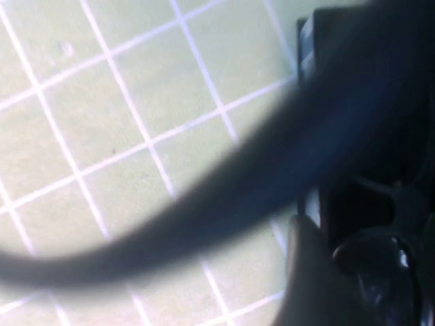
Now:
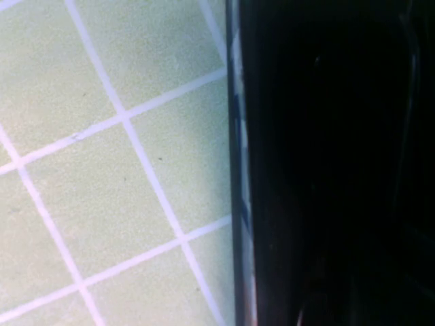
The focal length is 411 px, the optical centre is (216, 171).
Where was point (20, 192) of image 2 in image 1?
[150, 163]
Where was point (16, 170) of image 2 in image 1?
[147, 147]
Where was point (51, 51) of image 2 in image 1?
[175, 66]
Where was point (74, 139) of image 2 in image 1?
[188, 126]
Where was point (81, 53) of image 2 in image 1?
[195, 67]
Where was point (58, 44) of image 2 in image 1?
[179, 61]
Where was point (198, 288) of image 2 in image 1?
[272, 235]
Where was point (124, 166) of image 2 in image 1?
[221, 145]
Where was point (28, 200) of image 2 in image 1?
[155, 168]
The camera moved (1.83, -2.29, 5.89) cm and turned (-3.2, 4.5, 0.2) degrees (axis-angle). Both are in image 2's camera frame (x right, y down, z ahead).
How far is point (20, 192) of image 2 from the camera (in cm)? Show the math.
Match in image 1: (150, 163)
Lens distortion: small
Corrected for the turn = (150, 163) rotated by (3.2, -4.5, -0.2) degrees = (116, 140)
Disparity in x = 116 − 20 = 96 px
Pixels from centre = 116 − 216 = -100 px
Depth = (focal length × move right − pixels from centre × move ahead) ÷ disparity = (411 × 1.83 − (-100) × 5.89) ÷ 96 = (752.13 − (-589)) ÷ 96 = 1341.13 ÷ 96 = 14.0 cm
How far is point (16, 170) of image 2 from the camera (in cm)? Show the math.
Match in image 1: (147, 147)
Lens distortion: small
Corrected for the turn = (147, 147) rotated by (3.2, -4.5, -0.2) degrees = (113, 124)
Disparity in x = 113 − 16 = 97 px
Pixels from centre = 113 − 216 = -103 px
Depth = (focal length × move right − pixels from centre × move ahead) ÷ disparity = (411 × 1.83 − (-103) × 5.89) ÷ 97 = (752.13 − (-606.67)) ÷ 97 = 1358.8 ÷ 97 = 14.0 cm
